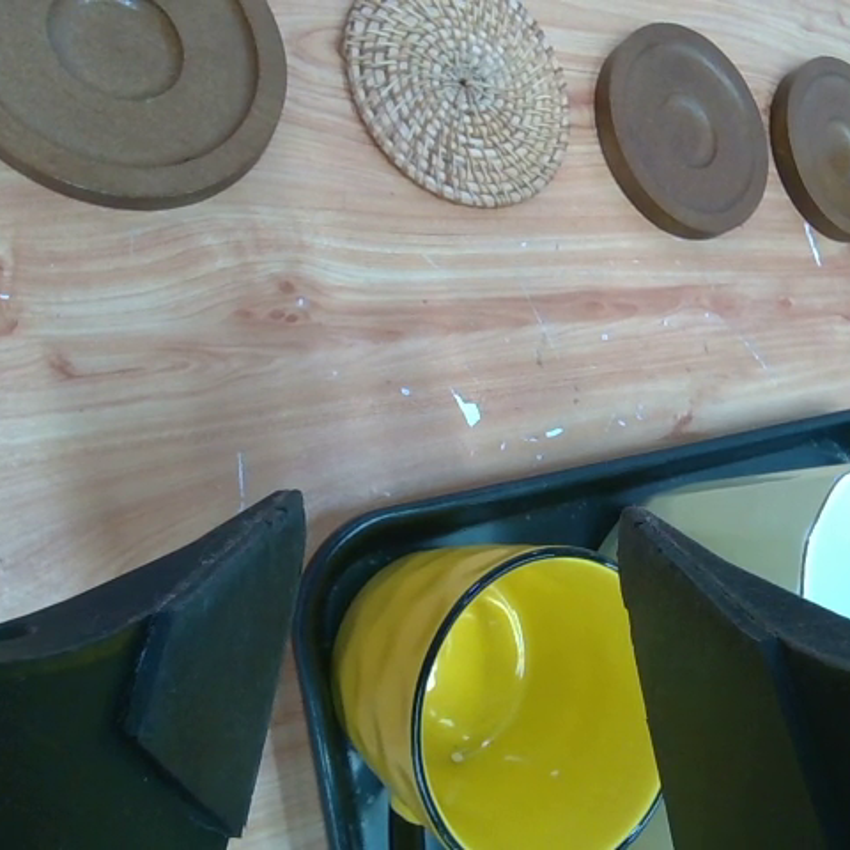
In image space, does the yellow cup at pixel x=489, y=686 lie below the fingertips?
Yes.
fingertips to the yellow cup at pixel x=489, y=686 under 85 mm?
No.
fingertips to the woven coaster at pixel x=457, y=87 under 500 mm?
Yes.
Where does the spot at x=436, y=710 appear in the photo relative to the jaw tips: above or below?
Below.
